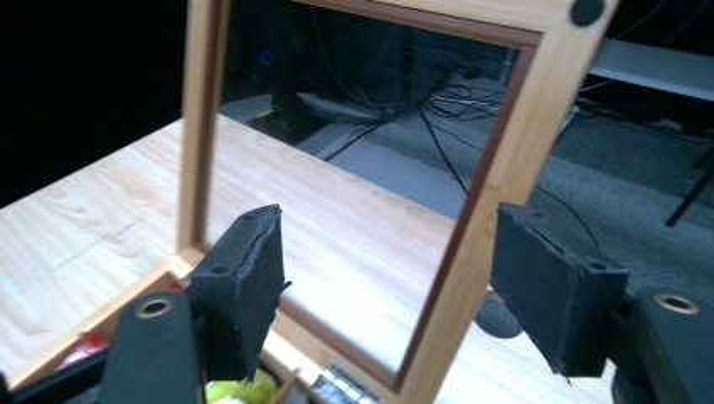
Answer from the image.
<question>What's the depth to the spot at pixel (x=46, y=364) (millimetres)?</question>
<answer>approx. 238 millimetres</answer>
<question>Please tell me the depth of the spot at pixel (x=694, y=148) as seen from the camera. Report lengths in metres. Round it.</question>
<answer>approx. 1.56 metres</answer>
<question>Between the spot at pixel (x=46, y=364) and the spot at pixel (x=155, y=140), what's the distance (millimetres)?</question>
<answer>approx. 386 millimetres</answer>
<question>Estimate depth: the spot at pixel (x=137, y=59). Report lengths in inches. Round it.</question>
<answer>approx. 42 inches</answer>
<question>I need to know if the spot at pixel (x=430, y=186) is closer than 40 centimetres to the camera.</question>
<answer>yes</answer>
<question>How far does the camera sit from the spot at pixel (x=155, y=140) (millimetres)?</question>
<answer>approx. 552 millimetres</answer>
